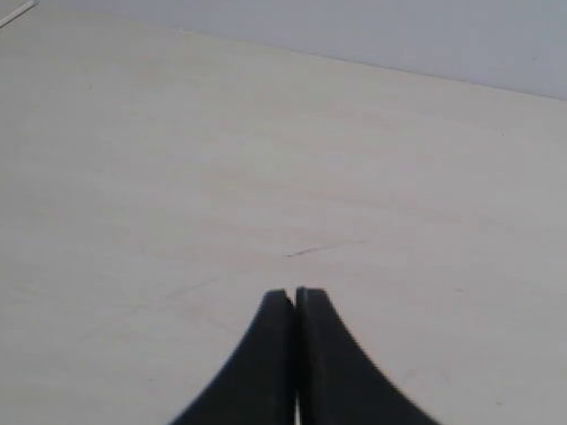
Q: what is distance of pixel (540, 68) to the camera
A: About 64.3 centimetres
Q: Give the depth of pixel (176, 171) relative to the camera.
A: About 44.1 centimetres
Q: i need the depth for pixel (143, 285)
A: About 34.5 centimetres
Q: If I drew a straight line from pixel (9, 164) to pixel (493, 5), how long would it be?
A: About 51.4 centimetres
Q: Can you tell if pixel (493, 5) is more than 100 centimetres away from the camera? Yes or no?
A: No
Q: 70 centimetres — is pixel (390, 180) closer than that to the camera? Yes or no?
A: Yes
